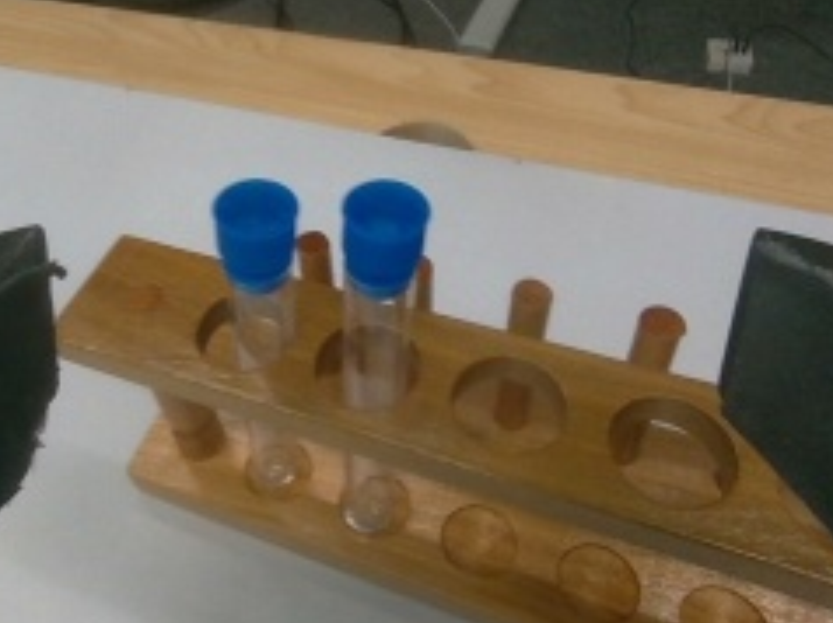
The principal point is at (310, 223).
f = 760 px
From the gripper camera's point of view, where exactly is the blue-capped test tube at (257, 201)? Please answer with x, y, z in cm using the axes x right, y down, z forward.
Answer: (-1.0, -0.4, 14.6)
